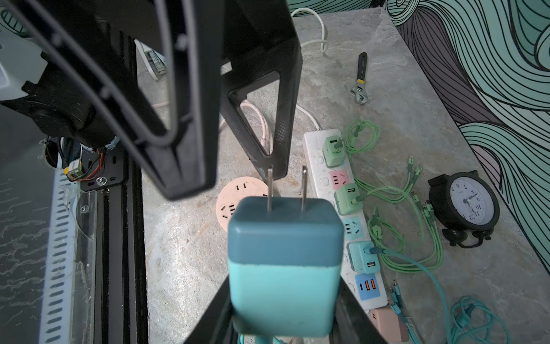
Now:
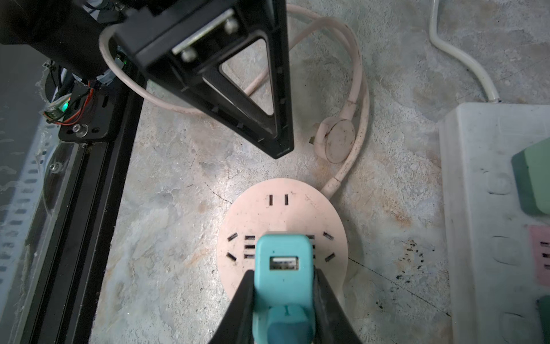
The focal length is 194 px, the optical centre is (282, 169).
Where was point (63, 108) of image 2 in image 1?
[80, 169]
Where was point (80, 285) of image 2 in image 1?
[130, 270]
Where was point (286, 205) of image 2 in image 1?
[245, 187]
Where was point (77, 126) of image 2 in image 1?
[99, 179]
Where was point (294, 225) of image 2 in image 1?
[250, 195]
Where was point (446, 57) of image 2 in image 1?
[301, 111]
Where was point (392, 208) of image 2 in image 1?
[290, 180]
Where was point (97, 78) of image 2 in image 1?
[105, 146]
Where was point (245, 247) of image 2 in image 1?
[230, 210]
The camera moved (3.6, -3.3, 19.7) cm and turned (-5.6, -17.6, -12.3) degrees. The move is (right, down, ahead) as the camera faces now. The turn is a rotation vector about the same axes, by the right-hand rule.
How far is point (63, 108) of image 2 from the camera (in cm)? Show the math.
In image 1: (80, 169)
Lens distortion: small
With the camera's turn undone = (80, 169) rotated by (5.6, 17.6, 12.3) degrees = (180, 123)
Shift in x = 180 - 63 = 117 px
Pixels from centre = 180 - 282 = -102 px
Depth = (focal length × move right - pixels from centre × move ahead) / shift = (194 × 3.6 - (-102) × 19.7) / 117 = (698.4 - (-2009.4)) / 117 = 2707.8 / 117 = 23.1 cm
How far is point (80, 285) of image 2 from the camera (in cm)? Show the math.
In image 1: (130, 270)
Lens distortion: small, but non-square pixels can throw off triangulation
Estimated depth ≈ 18.8 cm
